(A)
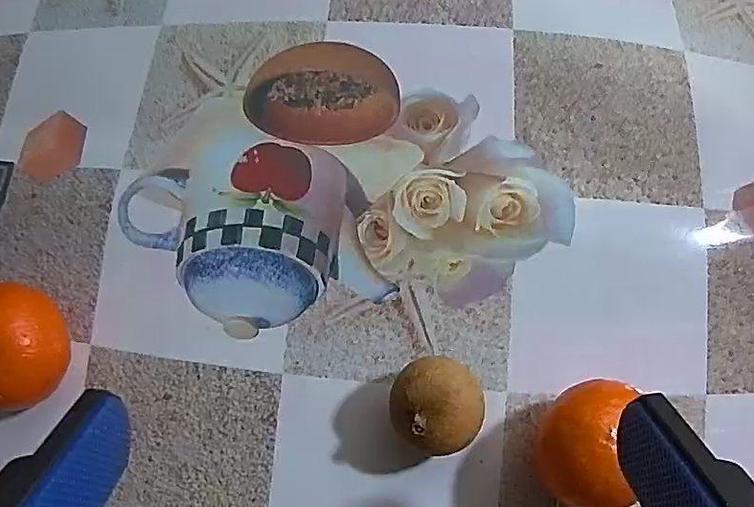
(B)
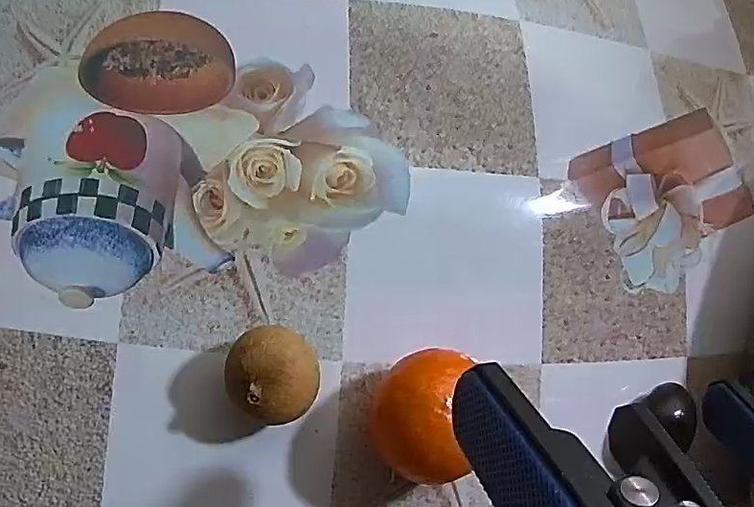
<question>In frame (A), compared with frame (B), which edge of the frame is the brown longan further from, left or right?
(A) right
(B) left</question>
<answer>B</answer>
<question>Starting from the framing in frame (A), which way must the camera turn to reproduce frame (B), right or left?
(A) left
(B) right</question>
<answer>B</answer>
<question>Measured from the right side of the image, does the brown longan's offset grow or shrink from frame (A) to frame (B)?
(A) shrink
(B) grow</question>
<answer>B</answer>
